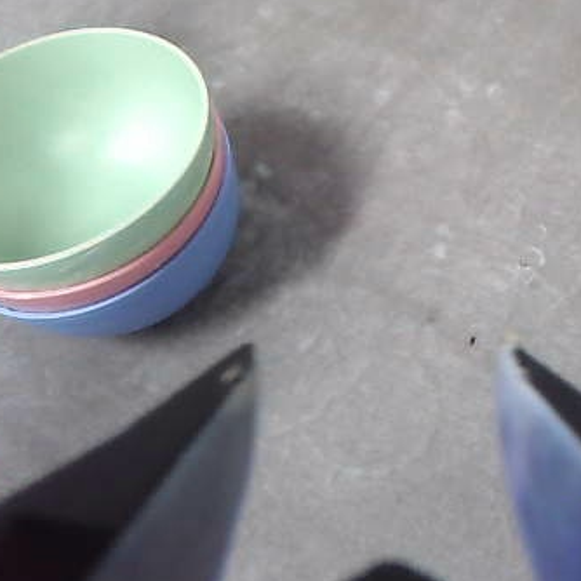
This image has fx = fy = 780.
> With respect to the TCP, which is closer, the green bowl near 61,157 or the blue bowl near 143,305?
the blue bowl
